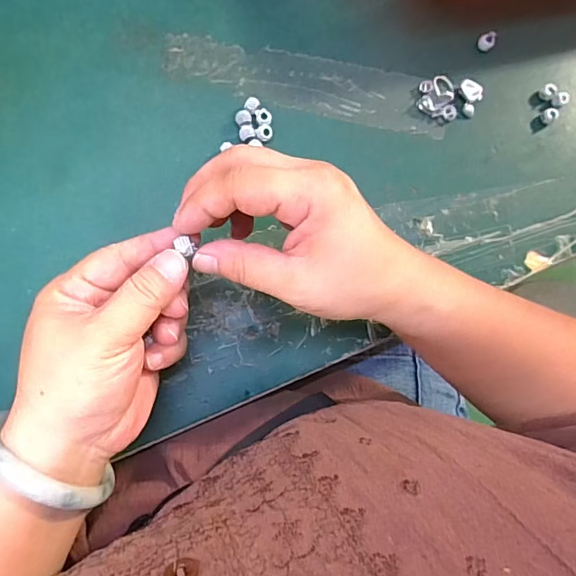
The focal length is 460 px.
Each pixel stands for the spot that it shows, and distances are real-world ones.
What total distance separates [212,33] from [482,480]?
0.312 meters

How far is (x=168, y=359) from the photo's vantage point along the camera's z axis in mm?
241

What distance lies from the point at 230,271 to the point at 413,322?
95 mm

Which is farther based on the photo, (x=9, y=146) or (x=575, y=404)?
(x=9, y=146)

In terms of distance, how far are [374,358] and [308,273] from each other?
0.243 meters

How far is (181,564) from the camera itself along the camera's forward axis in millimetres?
169

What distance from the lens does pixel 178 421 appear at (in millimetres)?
283

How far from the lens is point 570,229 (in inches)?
13.05

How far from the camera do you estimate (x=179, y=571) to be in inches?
6.56

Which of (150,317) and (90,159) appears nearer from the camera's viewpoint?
(150,317)

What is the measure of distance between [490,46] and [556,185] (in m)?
0.111

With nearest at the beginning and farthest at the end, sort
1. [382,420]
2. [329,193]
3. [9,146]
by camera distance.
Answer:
[329,193] → [382,420] → [9,146]

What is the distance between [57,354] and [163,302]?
0.050 meters

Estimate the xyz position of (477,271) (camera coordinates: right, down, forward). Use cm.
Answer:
(13.2, -1.1, 32.1)

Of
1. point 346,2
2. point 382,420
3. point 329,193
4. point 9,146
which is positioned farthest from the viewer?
point 346,2

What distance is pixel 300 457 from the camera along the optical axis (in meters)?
0.215

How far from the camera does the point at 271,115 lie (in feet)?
1.022

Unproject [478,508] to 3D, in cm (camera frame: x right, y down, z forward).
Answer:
(7.1, 8.2, 17.1)

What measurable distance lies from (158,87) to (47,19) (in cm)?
8.4

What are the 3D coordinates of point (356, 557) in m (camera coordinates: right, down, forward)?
(0.025, 0.097, 0.166)

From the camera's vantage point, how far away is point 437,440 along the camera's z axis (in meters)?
0.208

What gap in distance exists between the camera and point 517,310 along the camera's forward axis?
0.806ft

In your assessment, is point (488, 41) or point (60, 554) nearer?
point (60, 554)
